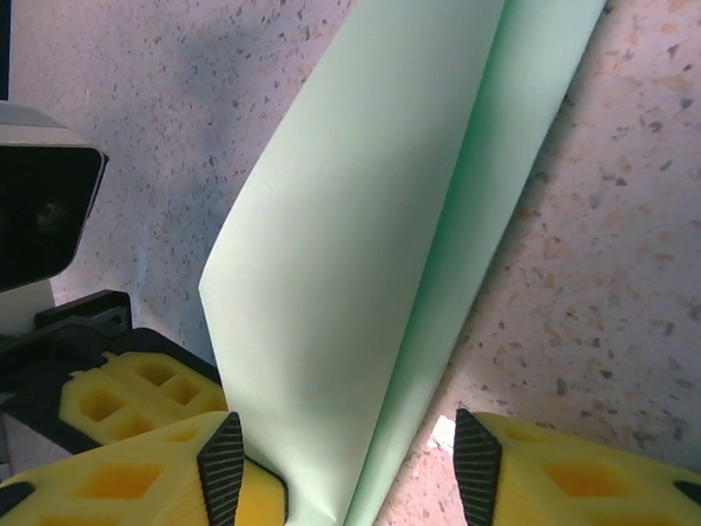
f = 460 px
| depth reading for the spot at <489, 181> | 9.6 cm |
| point-to-point distance the spot at <489, 181>–the spot at <291, 145> | 4.1 cm |
| the spot at <402, 458> depth from viewpoint | 11.5 cm |
| depth reading for the spot at <308, 416> | 10.8 cm |
| distant one of the spot at <291, 145>, the spot at <346, 449> | the spot at <346, 449> |
| the spot at <239, 467> depth estimate | 9.3 cm |
| lens-to-spot at <397, 411> distance | 11.2 cm |
